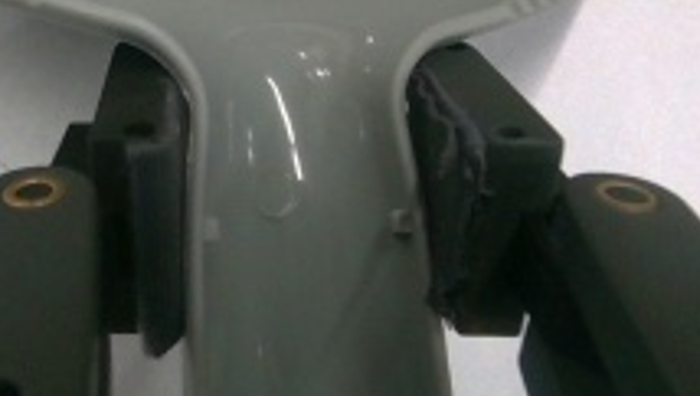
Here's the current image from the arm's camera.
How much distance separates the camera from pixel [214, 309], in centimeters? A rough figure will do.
9cm

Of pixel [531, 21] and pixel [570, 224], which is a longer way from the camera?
pixel [531, 21]

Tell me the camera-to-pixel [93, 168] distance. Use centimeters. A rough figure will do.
8cm

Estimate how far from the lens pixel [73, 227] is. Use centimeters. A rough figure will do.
7cm

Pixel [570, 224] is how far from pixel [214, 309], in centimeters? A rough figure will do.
4cm

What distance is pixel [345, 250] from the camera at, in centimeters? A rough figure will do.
9cm

